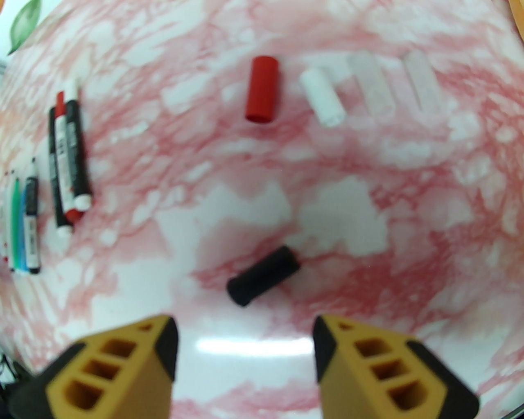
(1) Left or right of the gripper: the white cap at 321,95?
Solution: Right.
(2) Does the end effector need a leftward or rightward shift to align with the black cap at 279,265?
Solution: Right.
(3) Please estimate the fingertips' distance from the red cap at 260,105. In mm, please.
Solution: 110 millimetres.
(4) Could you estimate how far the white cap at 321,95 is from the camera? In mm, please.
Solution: 129 millimetres.
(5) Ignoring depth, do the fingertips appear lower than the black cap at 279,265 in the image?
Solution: Yes.
